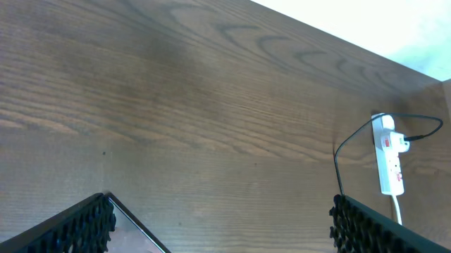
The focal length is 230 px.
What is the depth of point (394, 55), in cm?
73.1
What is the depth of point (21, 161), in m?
0.28
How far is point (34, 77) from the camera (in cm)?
30.9
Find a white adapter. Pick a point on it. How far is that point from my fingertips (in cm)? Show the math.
Where the fingertips would meet: at (225, 207), depth ≈ 9.5 cm
White adapter: at (390, 144), depth ≈ 55.4 cm
Forward = object depth − fingertip depth = 55.4 − 9.5 = 45.9 cm
Right of the fingertips ≈ 40.0 cm
Down from the fingertips ≈ 0.9 cm
Distance = √(forward² + right² + down²) = √(45.9² + 40.0² + 0.9²) = 60.9 cm
